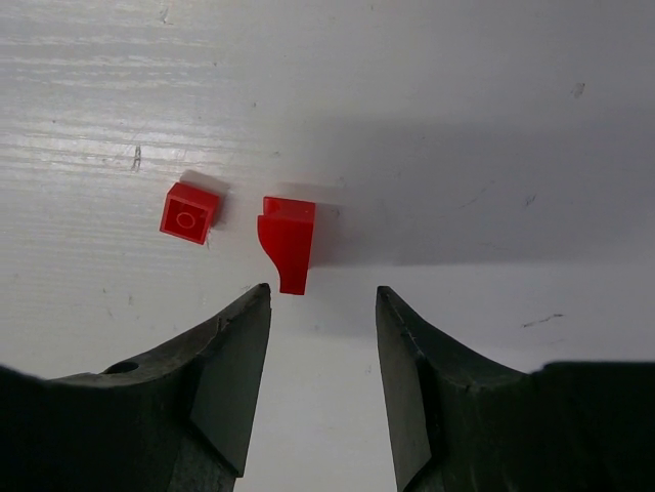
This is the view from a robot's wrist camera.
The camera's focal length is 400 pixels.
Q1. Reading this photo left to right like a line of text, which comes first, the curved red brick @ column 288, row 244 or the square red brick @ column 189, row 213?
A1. The square red brick.

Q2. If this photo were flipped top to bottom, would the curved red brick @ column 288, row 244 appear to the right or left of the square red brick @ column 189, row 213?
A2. Right.

